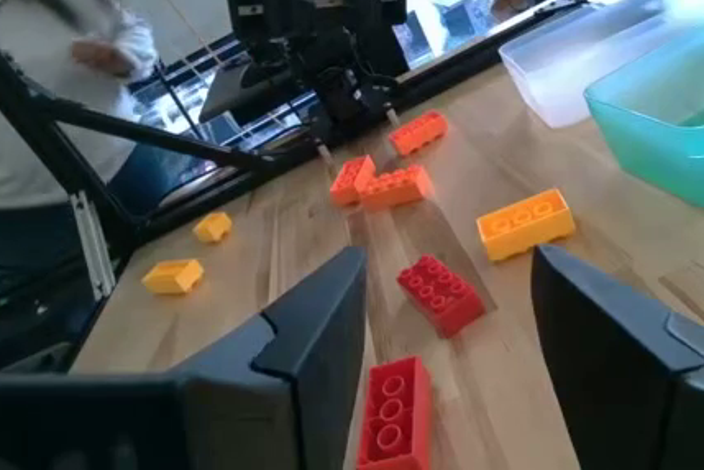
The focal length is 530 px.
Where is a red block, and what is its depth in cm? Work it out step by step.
Pixel: (445, 296)
Edge pixels: (422, 310), (460, 278)
Size in the image = √((460 - 422)² + (310 - 278)²) = 50 px
Actual size ≈ 3.3 cm
Distance = focal length · actual size / size in the image = 530 · 3.3 / 50 = 35.0 cm
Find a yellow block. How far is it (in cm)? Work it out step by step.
Pixel: (174, 275)
Edge pixels: (145, 276), (201, 276)
Size in the image = 201 - 145 = 56 px
Actual size ≈ 6.2 cm
Distance = focal length · actual size / size in the image = 530 · 6.2 / 56 = 58.7 cm
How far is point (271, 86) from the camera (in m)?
1.062
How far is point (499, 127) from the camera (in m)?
0.582
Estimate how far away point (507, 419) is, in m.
0.275
